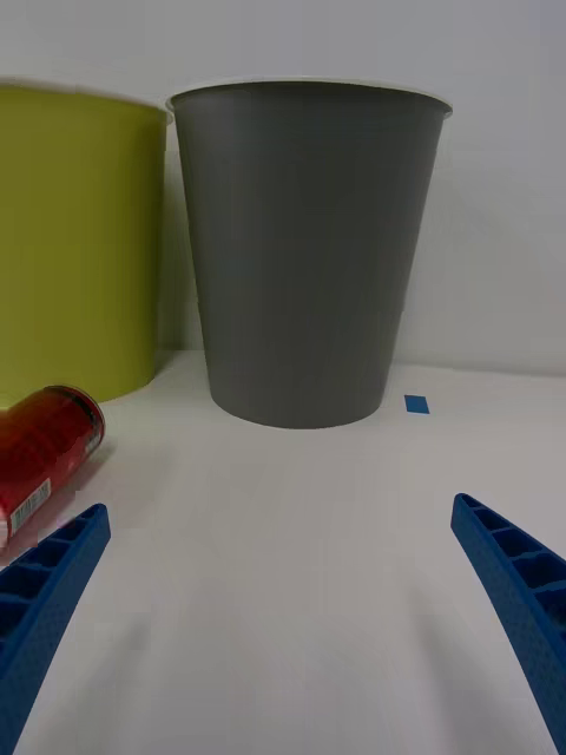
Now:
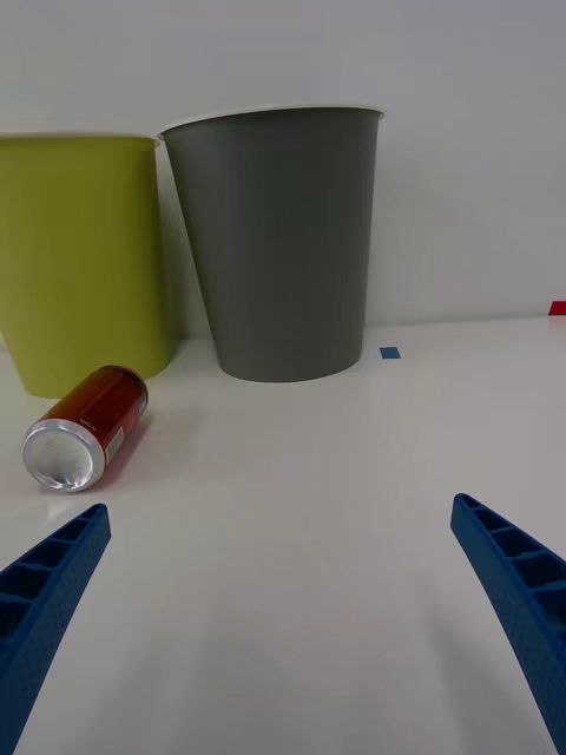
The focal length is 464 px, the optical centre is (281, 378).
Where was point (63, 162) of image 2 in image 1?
[37, 118]
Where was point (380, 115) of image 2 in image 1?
[447, 110]
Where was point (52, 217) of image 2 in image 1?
[18, 187]
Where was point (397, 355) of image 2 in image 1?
[425, 407]
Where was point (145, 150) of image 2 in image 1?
[150, 119]
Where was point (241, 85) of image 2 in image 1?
[282, 59]
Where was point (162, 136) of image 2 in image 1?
[170, 103]
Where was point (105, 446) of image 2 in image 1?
[11, 511]
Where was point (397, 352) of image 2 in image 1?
[426, 403]
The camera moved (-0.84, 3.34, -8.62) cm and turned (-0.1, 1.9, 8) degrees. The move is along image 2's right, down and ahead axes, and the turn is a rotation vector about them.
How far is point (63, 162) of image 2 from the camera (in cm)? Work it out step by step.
Match in image 1: (37, 118)
Lens distortion: small
Corrected for the turn = (37, 118) rotated by (0.1, -1.9, -8) degrees = (-18, 150)
Parallax in x = -18 - 63 = -81 px
Pixels from centre = -18 - 281 = -299 px
Depth = (focal length * move right - pixels from centre * move ahead) / parallax = (464 * (-0.84) - (-299) * (-8.62)) / (-81) = (-389.76 - 2577.38) / (-81) = -2967.14 / (-81) = 36.6 cm
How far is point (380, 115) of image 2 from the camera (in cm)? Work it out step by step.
Match in image 1: (447, 110)
Lens distortion: small
Corrected for the turn = (447, 110) rotated by (0.1, -1.9, -8) degrees = (392, 92)
Parallax in y = 92 - 115 = -23 px
Pixels from centre = 92 - 378 = -286 px
Depth = (focal length * move down - pixels from centre * move ahead) / parallax = (464 * 3.34 - (-286) * (-8.62)) / (-23) = (1549.76 - 2465.32) / (-23) = -915.56 / (-23) = 39.8 cm
